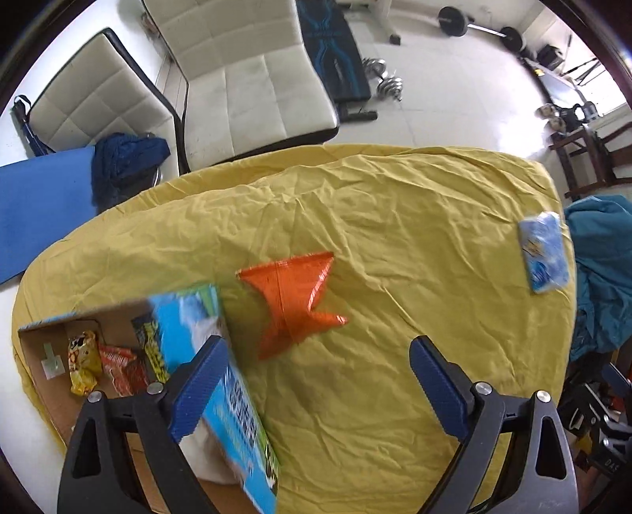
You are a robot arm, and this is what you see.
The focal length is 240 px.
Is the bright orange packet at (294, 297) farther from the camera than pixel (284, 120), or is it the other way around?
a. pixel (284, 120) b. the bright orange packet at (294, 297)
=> a
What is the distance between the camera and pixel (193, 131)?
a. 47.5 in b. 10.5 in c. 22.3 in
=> c
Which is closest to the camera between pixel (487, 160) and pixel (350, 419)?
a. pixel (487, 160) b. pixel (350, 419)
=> b
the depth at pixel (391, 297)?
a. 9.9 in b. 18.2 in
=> a
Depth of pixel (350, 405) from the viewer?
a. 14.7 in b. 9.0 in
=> b
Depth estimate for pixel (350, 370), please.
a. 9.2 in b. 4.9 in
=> a
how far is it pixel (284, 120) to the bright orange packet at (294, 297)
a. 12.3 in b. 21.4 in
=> b
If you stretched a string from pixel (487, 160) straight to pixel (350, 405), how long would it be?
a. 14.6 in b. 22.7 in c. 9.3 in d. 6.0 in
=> a
